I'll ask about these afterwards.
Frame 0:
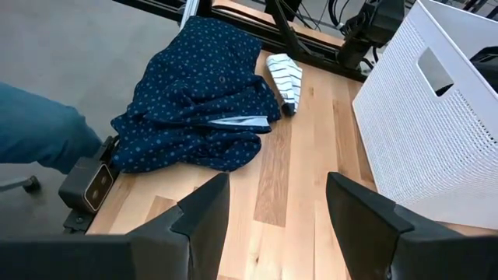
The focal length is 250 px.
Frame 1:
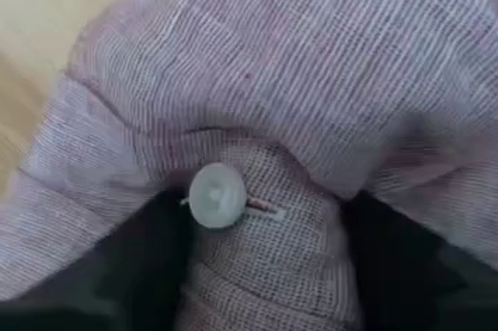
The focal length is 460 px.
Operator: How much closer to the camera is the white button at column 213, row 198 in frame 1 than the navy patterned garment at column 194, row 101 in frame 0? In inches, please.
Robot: 10.9 inches.
